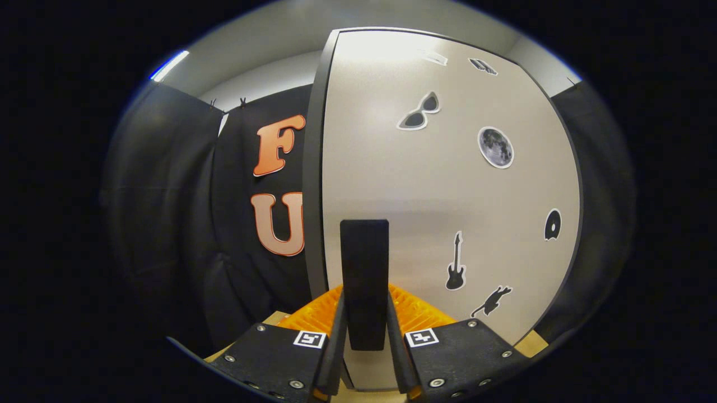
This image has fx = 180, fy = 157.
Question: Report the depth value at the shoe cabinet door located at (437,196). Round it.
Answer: Somewhere near 16 centimeters.

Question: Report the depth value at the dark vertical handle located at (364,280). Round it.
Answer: Somewhere near 11 centimeters.

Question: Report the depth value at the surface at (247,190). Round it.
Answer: Somewhere near 69 centimeters.

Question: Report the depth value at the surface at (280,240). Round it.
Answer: Somewhere near 66 centimeters.

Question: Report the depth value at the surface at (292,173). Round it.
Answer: Somewhere near 66 centimeters.

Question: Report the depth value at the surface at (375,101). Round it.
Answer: Somewhere near 17 centimeters.

